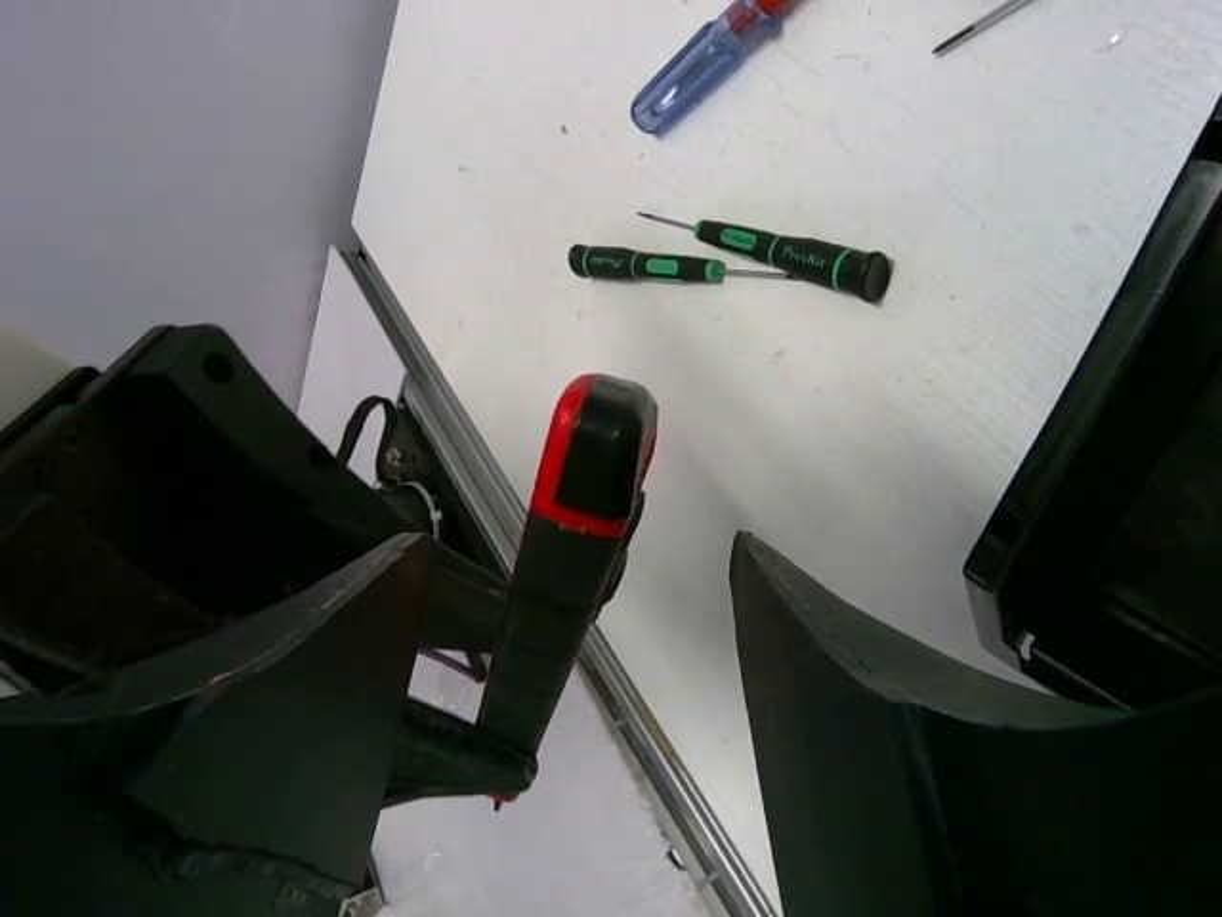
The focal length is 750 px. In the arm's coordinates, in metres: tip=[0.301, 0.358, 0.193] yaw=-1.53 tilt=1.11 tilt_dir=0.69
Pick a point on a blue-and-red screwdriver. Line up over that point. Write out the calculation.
Blue-and-red screwdriver: at (722, 42)
Spot straight below the gripper: (983, 490)
Offset right in the image ≈ -0.108 m
Offset up in the image ≈ 0.180 m
Image right, in the arm's axes = (cos(yaw), sin(yaw)) = (cos(-1.53), sin(-1.53)) = (0.041, -0.999)
Image up, in the arm's axes = (-sin(yaw), cos(yaw)) = (0.999, 0.041)
Move = offset right * image right + offset up * image up = -0.108 * (0.041, -0.999) + 0.180 * (0.999, 0.041) = (0.175, 0.115) m
Goal = tip + move = (0.301, 0.358) + (0.175, 0.115) = (0.476, 0.473) m
Distance to move = sqrt(0.175^2 + 0.115^2) = 0.209 m
Lined up already (within 0.02 m)? 0.209 >= 0.02, so no
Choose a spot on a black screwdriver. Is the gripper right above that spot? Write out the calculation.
Black screwdriver: at (842, 268)
Spot straight below the gripper: (983, 490)
Offset right in the image ≈ -0.049 m
Offset up in the image ≈ 0.079 m
Image right, in the arm's axes = (cos(yaw), sin(yaw)) = (cos(-1.53), sin(-1.53)) = (0.041, -0.999)
Image up, in the arm's axes = (-sin(yaw), cos(yaw)) = (0.999, 0.041)
Move = offset right * image right + offset up * image up = -0.049 * (0.041, -0.999) + 0.079 * (0.999, 0.041) = (0.077, 0.052) m
Goal = tip + move = (0.301, 0.358) + (0.077, 0.052) = (0.378, 0.410) m
Distance to move = sqrt(0.077^2 + 0.052^2) = 0.093 m
Lined up (within 0.02 m)? 0.093 >= 0.02, so no
